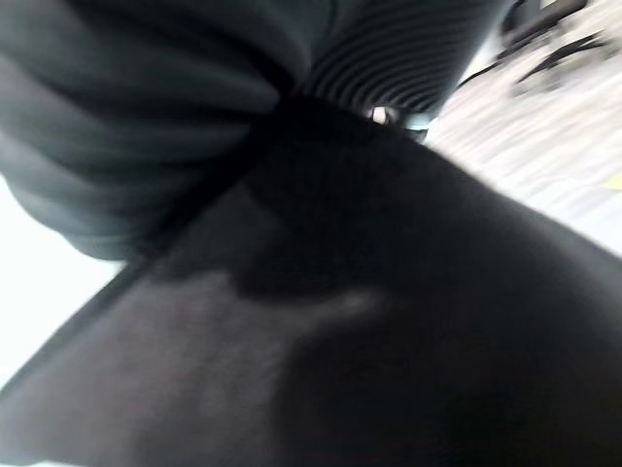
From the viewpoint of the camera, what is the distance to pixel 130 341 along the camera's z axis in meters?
0.062

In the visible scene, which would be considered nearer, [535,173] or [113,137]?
[113,137]

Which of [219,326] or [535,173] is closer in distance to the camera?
[219,326]

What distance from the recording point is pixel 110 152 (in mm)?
51

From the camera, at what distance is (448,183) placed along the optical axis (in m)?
0.067

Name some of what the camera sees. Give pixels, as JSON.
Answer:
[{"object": "dark cloth", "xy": [388, 331]}]

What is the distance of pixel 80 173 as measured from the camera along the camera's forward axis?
0.054 m

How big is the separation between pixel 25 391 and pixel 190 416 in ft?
0.113

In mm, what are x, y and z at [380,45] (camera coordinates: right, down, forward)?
(16, -38, 58)

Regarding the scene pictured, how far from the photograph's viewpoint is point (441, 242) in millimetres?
63

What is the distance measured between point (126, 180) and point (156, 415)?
0.044m

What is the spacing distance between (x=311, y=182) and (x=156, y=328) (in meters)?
0.044

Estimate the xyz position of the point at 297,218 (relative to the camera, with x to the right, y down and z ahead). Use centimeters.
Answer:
(0.0, -0.6, 6.5)

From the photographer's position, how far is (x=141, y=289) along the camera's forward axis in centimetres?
6.6

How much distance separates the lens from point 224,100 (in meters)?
0.049

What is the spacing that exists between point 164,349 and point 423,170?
66 mm

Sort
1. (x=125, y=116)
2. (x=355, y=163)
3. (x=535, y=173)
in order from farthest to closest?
(x=535, y=173) > (x=355, y=163) > (x=125, y=116)

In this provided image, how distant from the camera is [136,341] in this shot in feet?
0.204
